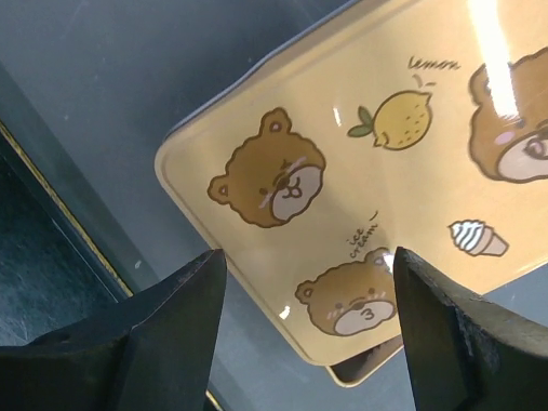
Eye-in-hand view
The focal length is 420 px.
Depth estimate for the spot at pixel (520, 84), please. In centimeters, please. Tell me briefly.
It's roughly 12.8 cm from the lens.

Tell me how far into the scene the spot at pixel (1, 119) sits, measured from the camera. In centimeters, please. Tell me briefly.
Its depth is about 19.6 cm.

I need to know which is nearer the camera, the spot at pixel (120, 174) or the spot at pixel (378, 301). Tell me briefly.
The spot at pixel (378, 301), it seems.

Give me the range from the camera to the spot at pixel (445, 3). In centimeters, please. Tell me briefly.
11.9 cm or so.

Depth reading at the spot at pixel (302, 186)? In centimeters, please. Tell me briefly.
14.4 cm or so.

